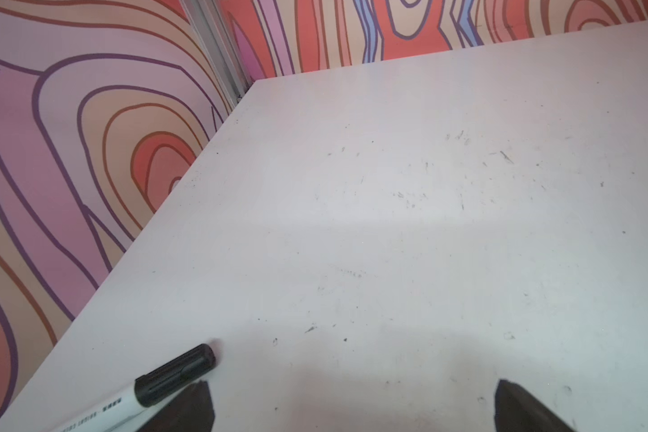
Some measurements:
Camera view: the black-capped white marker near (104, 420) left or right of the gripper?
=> Easy: left.
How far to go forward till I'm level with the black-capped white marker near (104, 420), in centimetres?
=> 3.4 cm from the fingertips.
